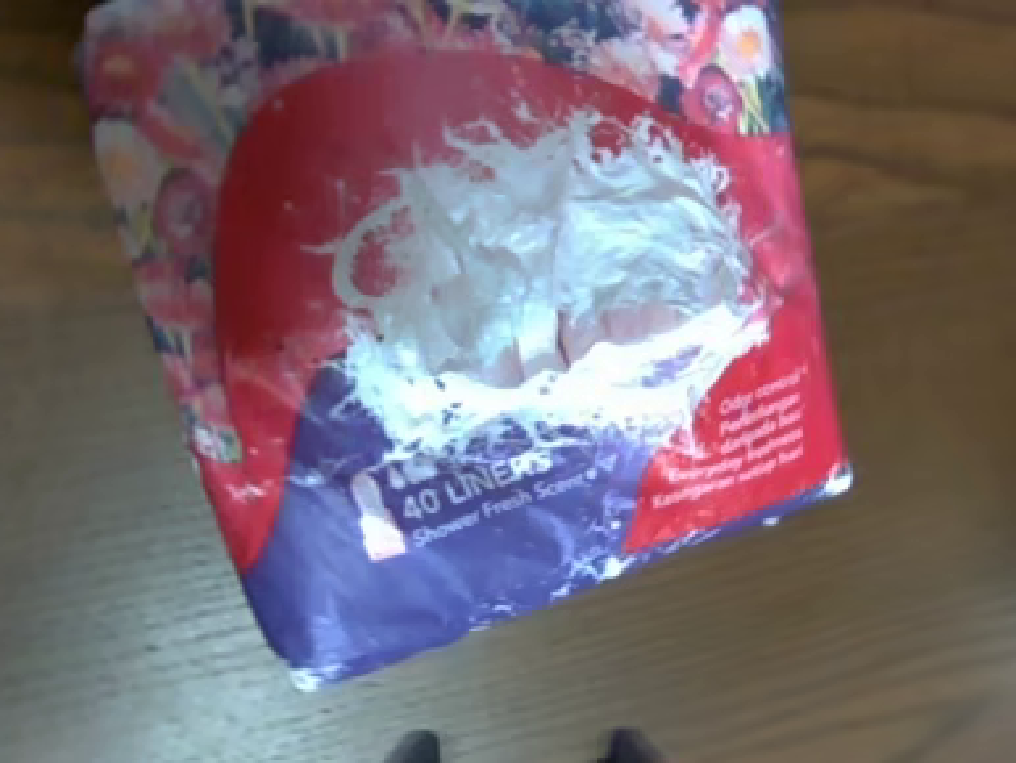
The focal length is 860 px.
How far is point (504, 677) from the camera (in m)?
0.238
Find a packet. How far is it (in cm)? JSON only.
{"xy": [454, 196], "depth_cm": 13.5}
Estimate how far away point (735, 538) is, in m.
0.255
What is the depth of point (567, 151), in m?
0.137
